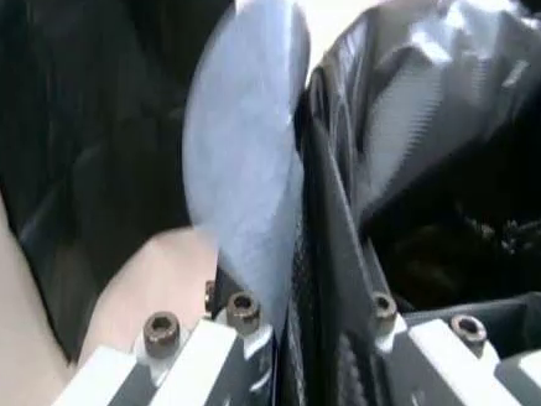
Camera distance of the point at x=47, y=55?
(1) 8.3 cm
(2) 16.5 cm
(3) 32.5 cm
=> (3) 32.5 cm
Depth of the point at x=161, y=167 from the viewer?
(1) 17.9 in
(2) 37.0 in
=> (1) 17.9 in
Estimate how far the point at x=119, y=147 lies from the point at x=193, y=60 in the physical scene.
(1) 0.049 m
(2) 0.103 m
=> (2) 0.103 m
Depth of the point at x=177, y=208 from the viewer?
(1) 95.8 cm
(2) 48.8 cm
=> (2) 48.8 cm
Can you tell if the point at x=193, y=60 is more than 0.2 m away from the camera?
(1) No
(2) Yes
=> (2) Yes
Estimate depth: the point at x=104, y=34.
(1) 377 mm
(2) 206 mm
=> (1) 377 mm
